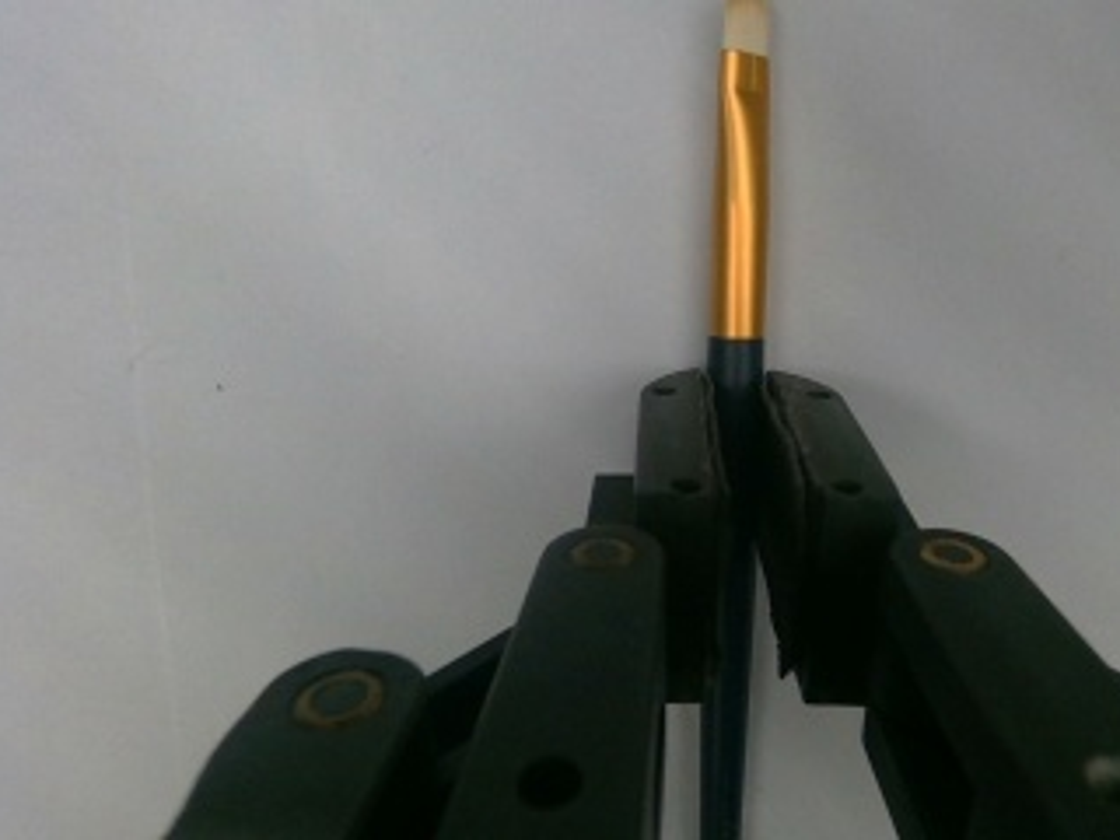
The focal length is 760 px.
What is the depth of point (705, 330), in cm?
10.5
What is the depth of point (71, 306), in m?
0.11
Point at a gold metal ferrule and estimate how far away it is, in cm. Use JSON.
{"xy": [740, 218], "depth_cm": 9.8}
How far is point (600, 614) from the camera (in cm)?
6.1
